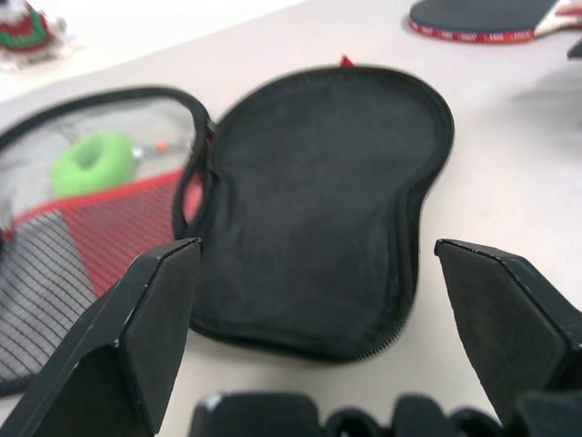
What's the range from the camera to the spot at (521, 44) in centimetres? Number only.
34.0

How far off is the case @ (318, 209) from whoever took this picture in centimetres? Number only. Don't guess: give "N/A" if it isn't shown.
21.5

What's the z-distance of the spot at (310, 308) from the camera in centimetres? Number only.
17.2

